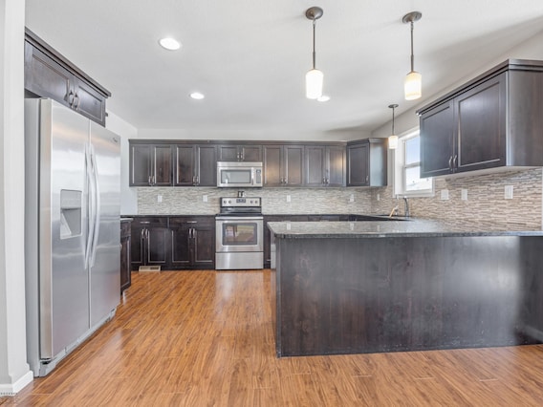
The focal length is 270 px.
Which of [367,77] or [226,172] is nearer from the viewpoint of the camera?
[367,77]

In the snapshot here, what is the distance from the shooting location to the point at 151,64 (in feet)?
8.61

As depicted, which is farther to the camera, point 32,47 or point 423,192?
point 423,192

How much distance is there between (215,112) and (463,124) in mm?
3084

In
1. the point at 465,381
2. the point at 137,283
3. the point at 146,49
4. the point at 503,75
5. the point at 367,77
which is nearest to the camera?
the point at 465,381

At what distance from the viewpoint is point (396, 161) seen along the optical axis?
14.4 ft

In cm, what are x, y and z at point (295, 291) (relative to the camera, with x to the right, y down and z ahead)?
(17, 62, 191)

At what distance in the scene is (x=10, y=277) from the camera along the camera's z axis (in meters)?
1.51

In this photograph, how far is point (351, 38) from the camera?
7.32 feet

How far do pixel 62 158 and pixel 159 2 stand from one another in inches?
47.6

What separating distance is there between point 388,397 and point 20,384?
2.07m

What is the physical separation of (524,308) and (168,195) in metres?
4.87

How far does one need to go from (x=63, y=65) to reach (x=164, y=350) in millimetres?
2217

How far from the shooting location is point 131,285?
3.56 metres

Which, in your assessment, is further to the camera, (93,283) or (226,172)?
(226,172)

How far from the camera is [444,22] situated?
2.03 meters

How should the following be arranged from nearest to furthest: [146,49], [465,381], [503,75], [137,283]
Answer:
[465,381] < [503,75] < [146,49] < [137,283]

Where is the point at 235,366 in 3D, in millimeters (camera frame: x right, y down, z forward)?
(-234, 1064, 1781)

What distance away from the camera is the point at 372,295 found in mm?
1963

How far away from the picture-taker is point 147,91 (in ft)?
10.8

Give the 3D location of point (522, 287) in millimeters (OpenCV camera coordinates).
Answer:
(1875, 626, 2063)

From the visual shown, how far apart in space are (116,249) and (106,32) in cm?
179

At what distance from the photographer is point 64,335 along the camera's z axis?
69.9 inches
